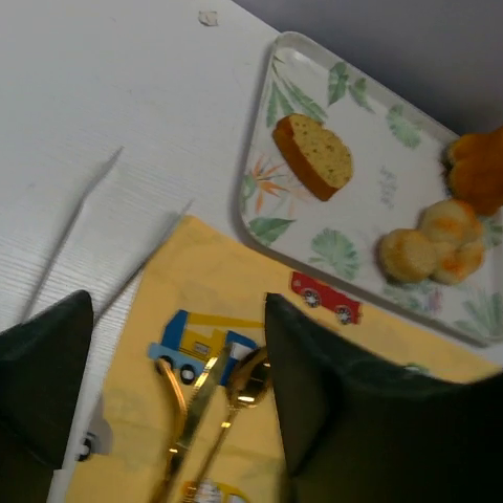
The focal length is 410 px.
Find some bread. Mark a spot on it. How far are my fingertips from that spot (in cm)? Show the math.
Where the fingertips would meet: pixel (177, 301), depth: about 14.9 cm
Bread: pixel (318, 156), depth: about 46.9 cm
Ahead = object depth - fingertip depth = 46.9 - 14.9 = 32.0 cm
Right of the fingertips: about 14.9 cm
Down from the fingertips: about -13.0 cm
Total distance = sqrt(ahead^2 + right^2 + down^2) = sqrt(32.0^2 + 14.9^2 + (-13.0)^2) = 37.6 cm
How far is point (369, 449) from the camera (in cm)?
6.1
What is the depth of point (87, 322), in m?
0.143
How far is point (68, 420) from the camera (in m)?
0.122
